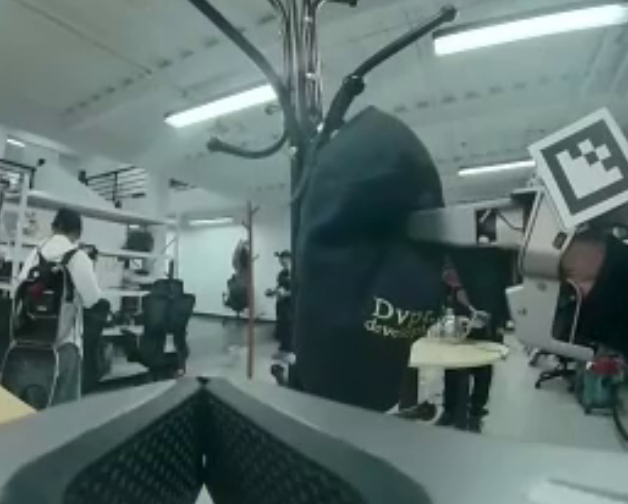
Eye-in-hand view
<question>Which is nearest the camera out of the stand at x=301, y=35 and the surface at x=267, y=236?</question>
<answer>stand at x=301, y=35</answer>
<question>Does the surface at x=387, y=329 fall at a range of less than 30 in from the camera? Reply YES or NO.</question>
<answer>YES</answer>
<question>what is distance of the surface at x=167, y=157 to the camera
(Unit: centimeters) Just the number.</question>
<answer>420.9</answer>
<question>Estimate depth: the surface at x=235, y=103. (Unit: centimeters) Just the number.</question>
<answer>252.3</answer>
